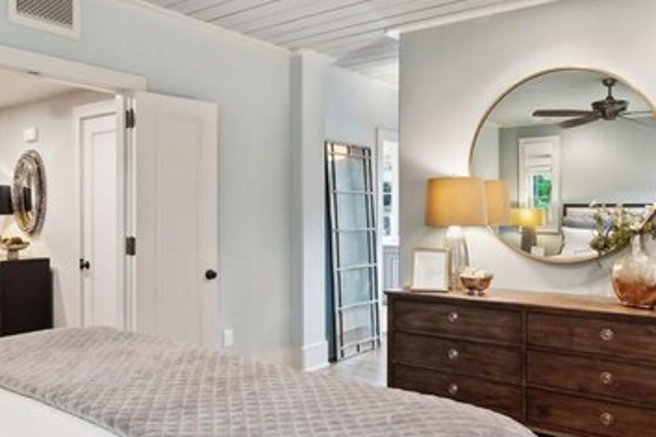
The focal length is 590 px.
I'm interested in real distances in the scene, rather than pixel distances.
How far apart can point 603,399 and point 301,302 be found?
8.13 feet

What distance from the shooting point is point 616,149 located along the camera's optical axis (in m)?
3.21

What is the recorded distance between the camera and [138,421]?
1.33 m

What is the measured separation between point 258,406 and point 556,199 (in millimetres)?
2540

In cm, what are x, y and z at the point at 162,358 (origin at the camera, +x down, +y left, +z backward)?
(45, 53, -190)

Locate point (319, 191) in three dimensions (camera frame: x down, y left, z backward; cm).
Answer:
(-22, 6, -485)

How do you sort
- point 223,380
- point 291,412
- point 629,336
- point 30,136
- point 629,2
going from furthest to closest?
point 30,136
point 629,2
point 629,336
point 223,380
point 291,412

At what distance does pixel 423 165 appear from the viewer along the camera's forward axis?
3965mm

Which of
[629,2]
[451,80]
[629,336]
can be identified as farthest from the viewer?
[451,80]

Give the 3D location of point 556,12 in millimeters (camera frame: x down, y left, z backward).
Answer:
(-1218, -1352, -3409)

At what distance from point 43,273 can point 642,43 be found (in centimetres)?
488

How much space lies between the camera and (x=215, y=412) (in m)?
1.39

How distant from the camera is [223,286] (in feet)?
13.9

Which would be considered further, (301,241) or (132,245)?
(301,241)

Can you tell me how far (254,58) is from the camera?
4472mm

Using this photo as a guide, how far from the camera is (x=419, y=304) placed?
3.32 meters

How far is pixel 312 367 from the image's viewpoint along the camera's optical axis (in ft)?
15.8

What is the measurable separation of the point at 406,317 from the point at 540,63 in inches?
67.6

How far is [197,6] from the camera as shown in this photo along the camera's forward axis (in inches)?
146

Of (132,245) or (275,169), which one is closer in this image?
(132,245)

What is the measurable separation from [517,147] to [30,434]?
119 inches

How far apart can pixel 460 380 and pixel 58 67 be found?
109 inches

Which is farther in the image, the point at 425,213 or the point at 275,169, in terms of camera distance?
the point at 275,169
